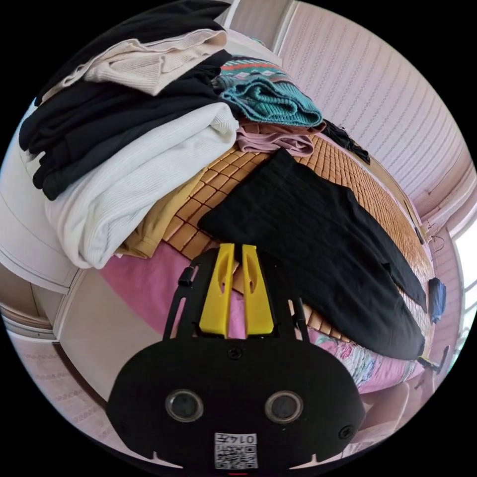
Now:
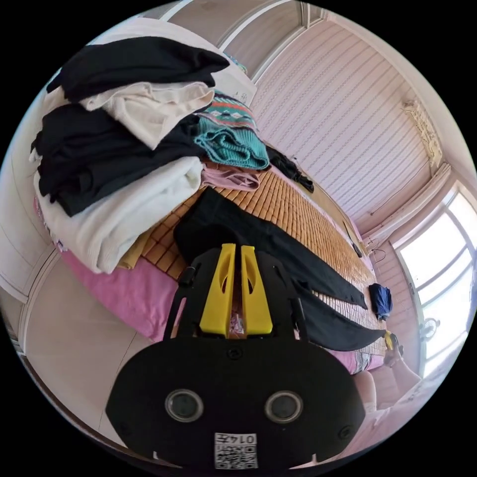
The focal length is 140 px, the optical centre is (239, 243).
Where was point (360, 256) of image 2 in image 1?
[422, 242]
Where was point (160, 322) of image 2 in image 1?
hidden
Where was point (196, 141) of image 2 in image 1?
[224, 96]
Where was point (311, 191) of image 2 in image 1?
[368, 162]
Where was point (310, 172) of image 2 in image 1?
[361, 142]
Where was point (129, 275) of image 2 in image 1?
[147, 265]
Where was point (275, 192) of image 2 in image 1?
[331, 159]
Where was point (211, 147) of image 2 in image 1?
[246, 104]
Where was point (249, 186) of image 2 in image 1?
[301, 150]
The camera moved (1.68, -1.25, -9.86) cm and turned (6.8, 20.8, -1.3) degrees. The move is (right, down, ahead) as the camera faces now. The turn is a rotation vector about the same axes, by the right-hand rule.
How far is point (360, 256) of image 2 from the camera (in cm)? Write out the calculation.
In image 1: (422, 242)
Lens distortion: too large to triangulate
Depth by eye ≈ 112.2 cm
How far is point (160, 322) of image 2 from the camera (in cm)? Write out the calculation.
In image 1: hidden, so can't triangulate
Depth by eye ≈ 20.7 cm
